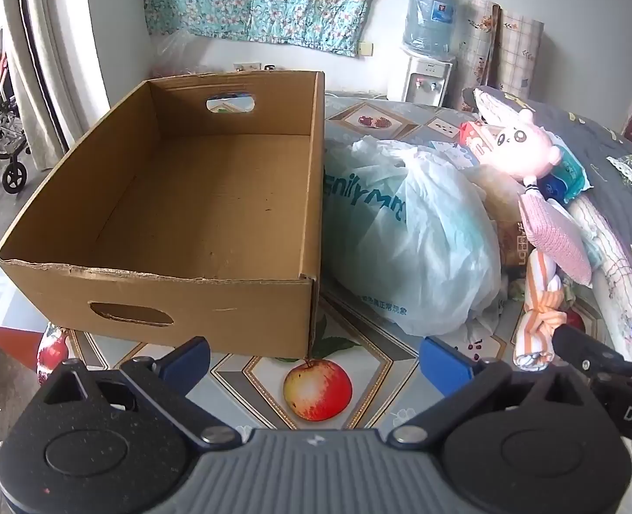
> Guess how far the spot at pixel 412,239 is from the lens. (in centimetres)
The depth is 25.0 cm.
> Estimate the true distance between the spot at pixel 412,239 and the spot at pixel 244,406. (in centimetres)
Roughly 19.1 cm.
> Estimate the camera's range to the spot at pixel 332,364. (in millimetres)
Roughly 267 mm.
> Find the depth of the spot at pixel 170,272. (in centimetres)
It's about 32.4 cm away.
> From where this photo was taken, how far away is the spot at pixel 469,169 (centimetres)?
Maybe 37.0 cm.
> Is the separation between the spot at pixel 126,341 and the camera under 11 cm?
No.
